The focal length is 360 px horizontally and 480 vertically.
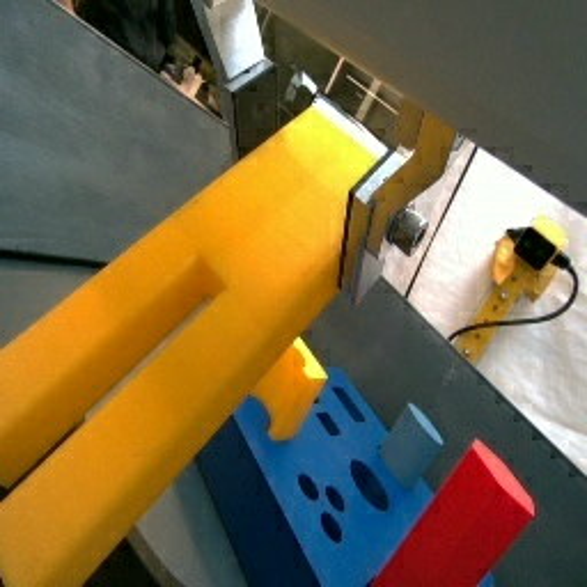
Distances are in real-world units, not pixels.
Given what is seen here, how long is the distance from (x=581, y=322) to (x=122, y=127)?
0.663m

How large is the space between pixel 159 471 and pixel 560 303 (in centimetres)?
62.4

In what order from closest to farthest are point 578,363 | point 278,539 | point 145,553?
1. point 145,553
2. point 278,539
3. point 578,363

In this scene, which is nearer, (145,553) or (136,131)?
(145,553)

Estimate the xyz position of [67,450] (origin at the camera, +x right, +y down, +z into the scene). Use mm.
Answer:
(-54, 29, 87)

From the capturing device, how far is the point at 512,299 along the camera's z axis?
0.519m

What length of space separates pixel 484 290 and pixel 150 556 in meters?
0.574

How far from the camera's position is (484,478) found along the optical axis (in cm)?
19.0

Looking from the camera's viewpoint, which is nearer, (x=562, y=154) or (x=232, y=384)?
(x=562, y=154)

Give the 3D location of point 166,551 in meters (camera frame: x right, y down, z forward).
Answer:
(-0.076, 0.122, 0.224)

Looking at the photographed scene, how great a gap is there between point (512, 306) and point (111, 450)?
1.874ft

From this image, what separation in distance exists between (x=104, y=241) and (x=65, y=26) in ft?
0.578

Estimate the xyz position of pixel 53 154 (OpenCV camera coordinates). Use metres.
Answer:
(-0.230, -0.103, 0.350)

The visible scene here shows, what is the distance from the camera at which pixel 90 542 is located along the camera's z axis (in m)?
0.083

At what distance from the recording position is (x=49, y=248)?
335 mm

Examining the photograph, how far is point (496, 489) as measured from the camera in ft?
0.605

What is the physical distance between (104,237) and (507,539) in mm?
402

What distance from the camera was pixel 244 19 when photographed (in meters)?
0.126

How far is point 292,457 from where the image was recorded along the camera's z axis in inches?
10.96

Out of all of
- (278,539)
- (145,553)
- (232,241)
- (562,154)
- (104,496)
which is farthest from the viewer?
(278,539)

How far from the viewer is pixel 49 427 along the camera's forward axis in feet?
0.329

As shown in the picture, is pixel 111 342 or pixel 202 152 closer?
pixel 111 342

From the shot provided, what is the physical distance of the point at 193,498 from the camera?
26.3 centimetres
